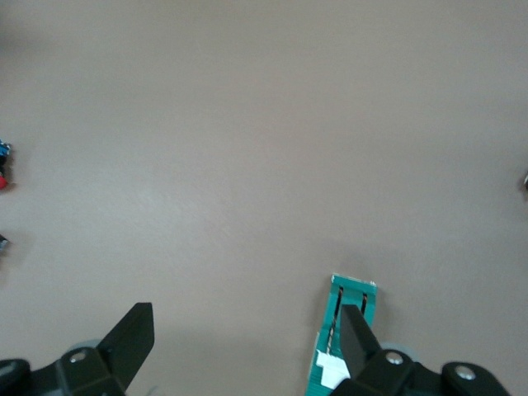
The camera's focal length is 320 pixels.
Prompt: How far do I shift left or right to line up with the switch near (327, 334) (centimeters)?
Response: Right: 6.6 centimeters.

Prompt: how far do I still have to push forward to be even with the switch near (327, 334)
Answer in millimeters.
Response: 119 millimeters.

